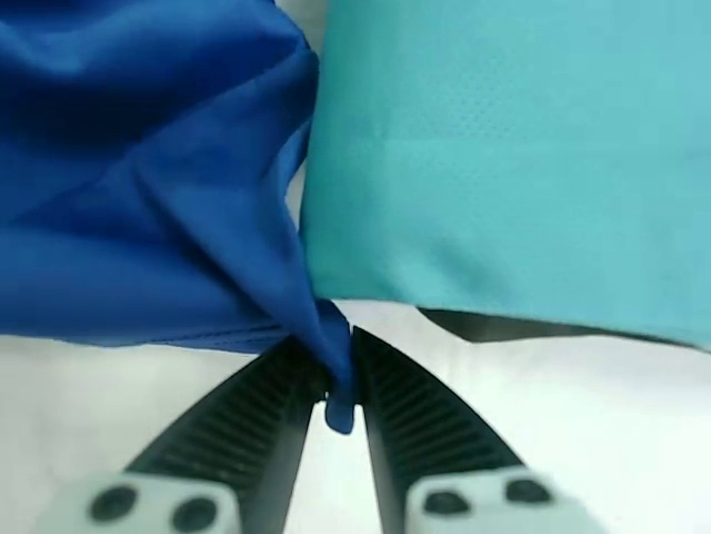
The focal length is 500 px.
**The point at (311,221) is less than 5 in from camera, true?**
yes

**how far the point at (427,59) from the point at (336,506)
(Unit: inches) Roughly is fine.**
6 in

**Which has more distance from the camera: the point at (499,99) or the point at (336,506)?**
the point at (336,506)

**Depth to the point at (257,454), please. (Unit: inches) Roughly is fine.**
3 in

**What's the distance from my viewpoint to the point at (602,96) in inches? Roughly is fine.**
3 in

